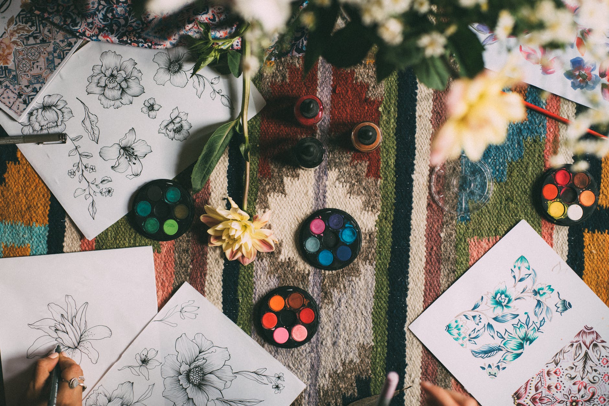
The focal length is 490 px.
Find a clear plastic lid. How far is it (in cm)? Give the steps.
Location: (461, 186)
Edge pixels: (431, 188), (492, 183)
Size in pixels = sqrt((492 - 431)^2 + (188 - 183)^2) = 61 px
True size: about 8.1 cm
Distance = focal length * true size / size in pixels = 490 * 8.1 / 61 = 65.1 cm
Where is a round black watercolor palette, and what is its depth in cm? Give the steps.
Location: (288, 316)
Edge pixels: (267, 293), (309, 340)
Size in pixels = sqrt((309 - 267)^2 + (340 - 293)^2) = 63 px
True size: about 8.2 cm
Distance = focal length * true size / size in pixels = 490 * 8.2 / 63 = 63.8 cm
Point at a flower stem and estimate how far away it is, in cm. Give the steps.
Location: (244, 120)
Edge pixels: (244, 38), (245, 210)
Size in pixels = sqrt((245 - 244)^2 + (210 - 38)^2) = 172 px
True size: about 21.0 cm
Distance = focal length * true size / size in pixels = 490 * 21.0 / 172 = 59.8 cm
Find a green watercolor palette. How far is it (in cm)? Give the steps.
Location: (162, 210)
Edge pixels: (132, 220), (192, 200)
Size in pixels = sqrt((192 - 132)^2 + (220 - 200)^2) = 63 px
True size: about 8.1 cm
Distance = focal length * true size / size in pixels = 490 * 8.1 / 63 = 63.0 cm
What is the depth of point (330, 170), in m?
0.648
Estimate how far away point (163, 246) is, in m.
0.641
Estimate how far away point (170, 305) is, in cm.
63.9
